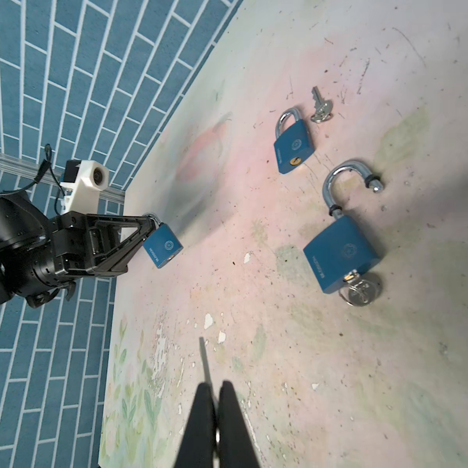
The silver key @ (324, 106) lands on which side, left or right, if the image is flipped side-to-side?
left

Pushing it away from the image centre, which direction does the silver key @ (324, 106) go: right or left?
right

